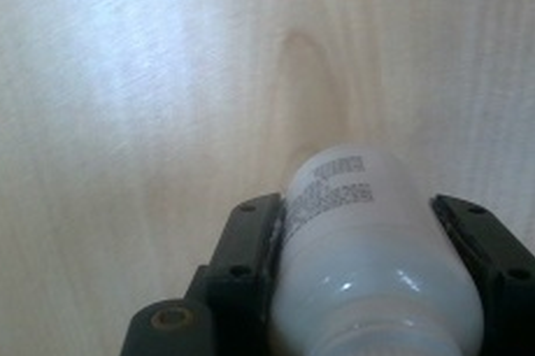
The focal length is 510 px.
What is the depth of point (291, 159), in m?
0.140
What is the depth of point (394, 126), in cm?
13.7
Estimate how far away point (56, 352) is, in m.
0.169
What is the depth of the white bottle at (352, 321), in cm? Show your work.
True span ≈ 3.1 cm
Opposite edges: (273, 321), (480, 321)
Span in pixels = 480 − 273 = 207 px
Depth = focal length × true span / span in pixels = 510 × 3.1 / 207 = 7.6 cm
